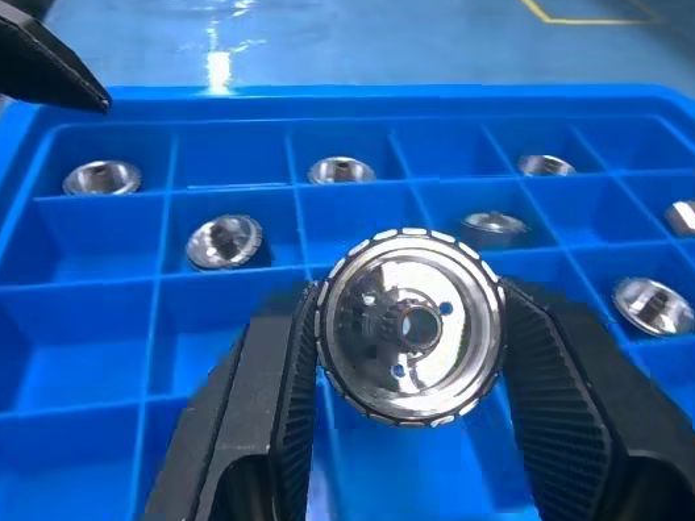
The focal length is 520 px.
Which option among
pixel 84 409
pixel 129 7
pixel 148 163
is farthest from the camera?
pixel 129 7

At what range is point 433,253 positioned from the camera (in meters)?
0.097

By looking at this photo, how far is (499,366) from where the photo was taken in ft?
0.300

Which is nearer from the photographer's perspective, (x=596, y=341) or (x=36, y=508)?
(x=596, y=341)

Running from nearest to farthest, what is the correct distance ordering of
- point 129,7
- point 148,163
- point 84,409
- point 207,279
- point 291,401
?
1. point 291,401
2. point 84,409
3. point 207,279
4. point 148,163
5. point 129,7

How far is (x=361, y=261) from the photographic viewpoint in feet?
0.324

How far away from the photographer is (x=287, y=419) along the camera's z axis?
66 mm

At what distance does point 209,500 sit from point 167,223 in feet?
0.544

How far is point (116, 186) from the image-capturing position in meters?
0.229

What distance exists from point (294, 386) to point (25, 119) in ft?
0.673

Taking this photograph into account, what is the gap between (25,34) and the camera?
142mm

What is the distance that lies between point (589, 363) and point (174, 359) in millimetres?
156

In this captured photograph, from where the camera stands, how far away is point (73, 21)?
0.438 metres

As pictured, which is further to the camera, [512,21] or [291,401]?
[512,21]

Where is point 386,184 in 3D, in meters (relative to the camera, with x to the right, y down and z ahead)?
(0.017, -0.034, 0.228)

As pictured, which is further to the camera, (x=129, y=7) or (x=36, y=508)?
(x=129, y=7)

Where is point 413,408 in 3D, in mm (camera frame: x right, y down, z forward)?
(12, 26, 93)

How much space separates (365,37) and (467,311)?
0.421m

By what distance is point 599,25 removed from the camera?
0.533 meters

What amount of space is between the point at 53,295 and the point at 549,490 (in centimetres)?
16.4

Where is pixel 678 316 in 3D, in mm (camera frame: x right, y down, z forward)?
(130, 22, 202)

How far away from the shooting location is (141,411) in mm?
148
